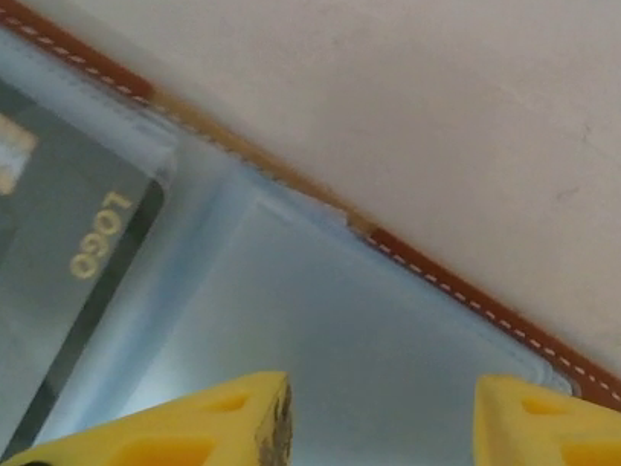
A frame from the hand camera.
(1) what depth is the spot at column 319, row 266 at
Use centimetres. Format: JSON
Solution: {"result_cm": 10.8}
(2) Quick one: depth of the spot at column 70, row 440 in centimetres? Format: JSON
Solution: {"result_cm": 7.5}
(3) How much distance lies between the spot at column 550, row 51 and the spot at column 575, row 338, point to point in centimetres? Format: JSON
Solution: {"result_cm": 5.1}
